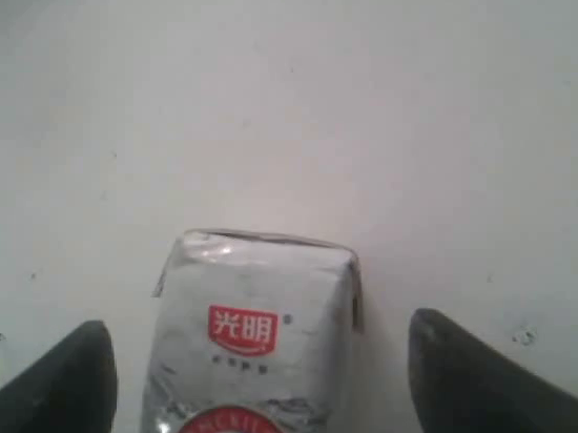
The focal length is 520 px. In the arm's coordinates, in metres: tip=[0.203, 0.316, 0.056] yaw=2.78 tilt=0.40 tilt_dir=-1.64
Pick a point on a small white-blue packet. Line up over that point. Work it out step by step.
Small white-blue packet: pixel (256, 356)
Spot straight below the gripper: (256, 364)
Offset right in the image ≈ 0.000 m
Offset up in the image ≈ 0.002 m
Image right, in the arm's axes = (cos(yaw), sin(yaw)) = (cos(2.78), sin(2.78)) = (-0.935, 0.354)
Image up, in the arm's axes = (-sin(yaw), cos(yaw)) = (-0.354, -0.935)
Move = offset right × image right + offset up × image up = 0.000 × (-0.935, 0.354) + 0.002 × (-0.354, -0.935) = (-0.001, -0.002) m
New position = tip + move = (0.203, 0.316) + (-0.001, -0.002) = (0.202, 0.314) m
Distance to move = √((-0.001)² + (-0.002)²) = 0.002 m
Lined up already (within 0.02 m)? 0.002 < 0.02, so yes
